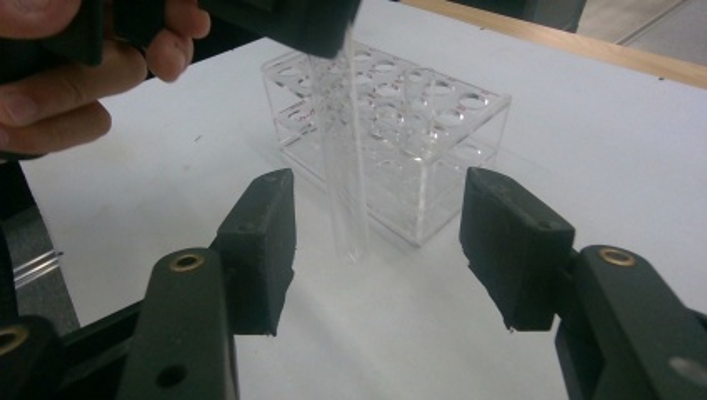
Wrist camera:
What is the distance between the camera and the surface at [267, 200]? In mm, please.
around 86 mm
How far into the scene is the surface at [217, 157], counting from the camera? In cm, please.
around 31.1 cm
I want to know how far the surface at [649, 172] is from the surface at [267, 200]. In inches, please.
around 11.6 in
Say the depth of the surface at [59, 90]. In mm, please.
around 130 mm
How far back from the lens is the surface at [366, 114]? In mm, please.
around 216 mm
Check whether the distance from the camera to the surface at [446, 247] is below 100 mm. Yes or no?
no
